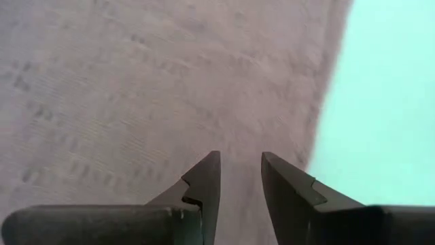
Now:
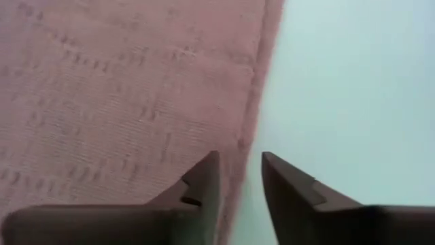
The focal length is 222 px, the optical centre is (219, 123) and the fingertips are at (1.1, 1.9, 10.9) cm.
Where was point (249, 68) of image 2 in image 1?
[312, 81]
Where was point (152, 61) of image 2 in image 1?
[218, 66]
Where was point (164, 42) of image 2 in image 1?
[230, 48]
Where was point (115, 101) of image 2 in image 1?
[181, 103]
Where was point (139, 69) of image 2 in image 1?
[205, 73]
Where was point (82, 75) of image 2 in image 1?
[150, 74]
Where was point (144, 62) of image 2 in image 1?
[210, 67]
